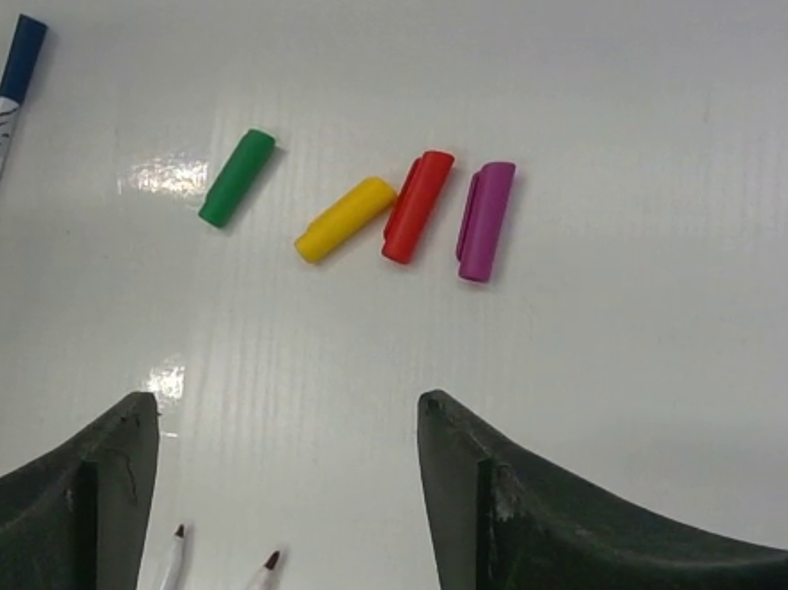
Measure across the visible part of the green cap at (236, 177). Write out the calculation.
Physical span ≈ 4.3 cm
Edge pixels: (207, 223), (266, 132)
Span in pixels = √((266 - 207)² + (223 - 132)²) = 108 px
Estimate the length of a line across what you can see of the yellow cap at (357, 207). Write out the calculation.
Physical span ≈ 4.3 cm
Edge pixels: (298, 254), (390, 183)
Span in pixels = √((390 - 298)² + (254 - 183)²) = 116 px
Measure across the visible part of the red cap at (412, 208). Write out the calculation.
Physical span ≈ 4.2 cm
Edge pixels: (390, 260), (439, 151)
Span in pixels = √((439 - 390)² + (260 - 151)²) = 120 px
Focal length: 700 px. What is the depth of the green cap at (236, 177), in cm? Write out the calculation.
Distance = focal length · physical span / span in pixels = 700 · 4.3 / 108 = 27.9 cm
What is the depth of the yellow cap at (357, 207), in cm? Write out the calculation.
Distance = focal length · physical span / span in pixels = 700 · 4.3 / 116 = 25.9 cm
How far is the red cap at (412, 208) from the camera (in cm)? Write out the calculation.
Distance = focal length · physical span / span in pixels = 700 · 4.2 / 120 = 24.5 cm
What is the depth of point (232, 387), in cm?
27.6
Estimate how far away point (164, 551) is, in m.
0.277
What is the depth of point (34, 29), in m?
0.323
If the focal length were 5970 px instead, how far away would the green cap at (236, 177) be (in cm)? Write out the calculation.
Distance = focal length · physical span / span in pixels = 5970 · 4.3 / 108 = 237.7 cm
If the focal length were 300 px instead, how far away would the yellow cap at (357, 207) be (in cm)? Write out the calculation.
Distance = focal length · physical span / span in pixels = 300 · 4.3 / 116 = 11.1 cm
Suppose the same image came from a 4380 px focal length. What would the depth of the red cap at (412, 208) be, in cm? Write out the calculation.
Distance = focal length · physical span / span in pixels = 4380 · 4.2 / 120 = 153.3 cm
